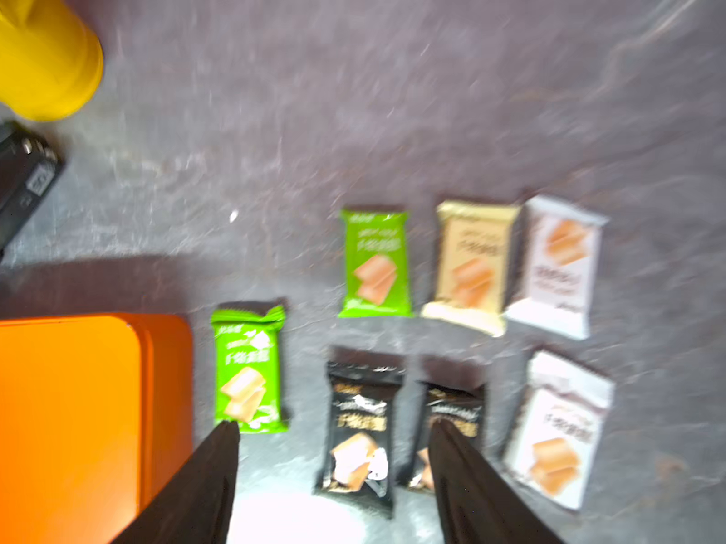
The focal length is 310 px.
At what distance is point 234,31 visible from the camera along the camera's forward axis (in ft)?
0.836

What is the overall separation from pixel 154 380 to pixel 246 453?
0.082m

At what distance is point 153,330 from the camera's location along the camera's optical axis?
176 mm

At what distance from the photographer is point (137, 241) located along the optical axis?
0.223 meters

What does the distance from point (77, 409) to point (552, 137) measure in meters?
0.412

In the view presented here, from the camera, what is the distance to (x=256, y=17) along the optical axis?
258mm

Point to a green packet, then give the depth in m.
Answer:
[250,369], 0.204 m

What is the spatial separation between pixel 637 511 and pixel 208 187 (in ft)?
1.226

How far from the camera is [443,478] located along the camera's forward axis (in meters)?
0.092

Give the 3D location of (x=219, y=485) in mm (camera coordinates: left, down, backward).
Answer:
(42, 57, -85)

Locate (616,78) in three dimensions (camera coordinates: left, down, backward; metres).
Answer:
(-0.207, -0.149, -0.274)

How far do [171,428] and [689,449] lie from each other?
1.140 ft

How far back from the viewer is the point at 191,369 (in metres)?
0.213

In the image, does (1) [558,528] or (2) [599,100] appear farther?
(2) [599,100]

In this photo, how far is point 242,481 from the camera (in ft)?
0.680

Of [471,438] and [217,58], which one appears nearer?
[471,438]

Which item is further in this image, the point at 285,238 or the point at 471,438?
the point at 285,238

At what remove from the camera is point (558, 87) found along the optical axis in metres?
0.269
